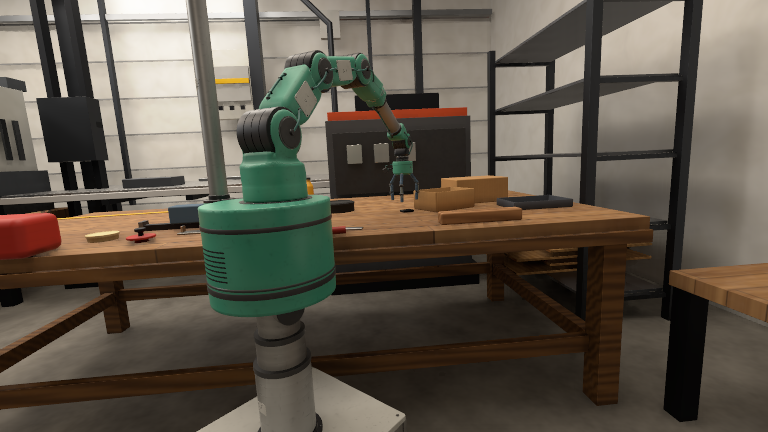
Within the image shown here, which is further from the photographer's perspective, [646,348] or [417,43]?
[417,43]

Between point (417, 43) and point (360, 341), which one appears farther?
point (417, 43)

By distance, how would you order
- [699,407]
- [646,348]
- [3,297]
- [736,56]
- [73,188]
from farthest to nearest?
[73,188], [3,297], [736,56], [646,348], [699,407]

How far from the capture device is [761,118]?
2.154 meters

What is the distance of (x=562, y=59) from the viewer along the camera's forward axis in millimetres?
4080

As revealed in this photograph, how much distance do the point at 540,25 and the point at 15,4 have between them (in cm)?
748.8

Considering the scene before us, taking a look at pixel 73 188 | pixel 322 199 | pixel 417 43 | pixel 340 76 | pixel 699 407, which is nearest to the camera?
pixel 322 199

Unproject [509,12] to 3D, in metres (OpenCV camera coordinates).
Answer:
(1.849, -2.998, 5.294)

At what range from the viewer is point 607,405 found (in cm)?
159.1

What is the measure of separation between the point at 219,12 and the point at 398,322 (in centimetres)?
563.5

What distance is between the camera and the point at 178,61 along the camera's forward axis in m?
5.629

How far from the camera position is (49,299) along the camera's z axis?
3306 mm

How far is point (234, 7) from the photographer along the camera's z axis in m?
5.588

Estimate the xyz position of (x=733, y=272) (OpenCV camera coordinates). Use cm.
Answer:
(136.9, 22.1, 140.7)

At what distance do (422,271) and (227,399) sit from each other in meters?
1.503

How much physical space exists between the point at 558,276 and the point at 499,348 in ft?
4.459

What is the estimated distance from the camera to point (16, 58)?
541.9cm

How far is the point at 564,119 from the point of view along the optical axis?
4.112 m

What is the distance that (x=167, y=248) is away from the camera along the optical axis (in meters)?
1.269

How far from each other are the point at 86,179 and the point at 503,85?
5567 mm

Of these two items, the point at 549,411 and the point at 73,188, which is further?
the point at 73,188

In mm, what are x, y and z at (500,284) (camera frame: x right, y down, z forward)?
(893, 525, 2755)

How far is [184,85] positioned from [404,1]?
3761 mm
